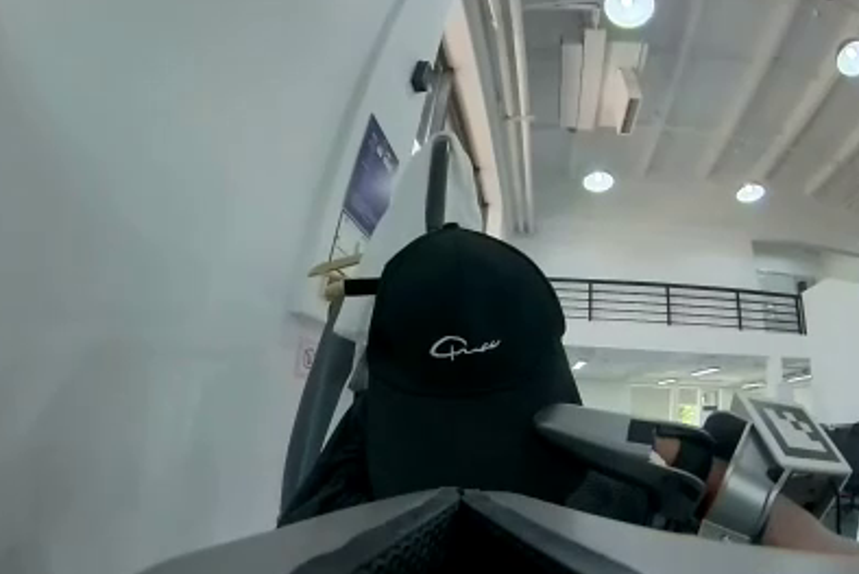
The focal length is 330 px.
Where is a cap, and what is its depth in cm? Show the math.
Location: (467, 326)
Edges: (367, 363), (567, 363)
Span in pixels = 567 − 367 = 200 px
Physical span ≈ 15.5 cm
Depth = focal length × physical span / span in pixels = 330 × 15.5 / 200 = 25.6 cm
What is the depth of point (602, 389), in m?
6.616
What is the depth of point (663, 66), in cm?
337.3
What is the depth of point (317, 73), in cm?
83.1
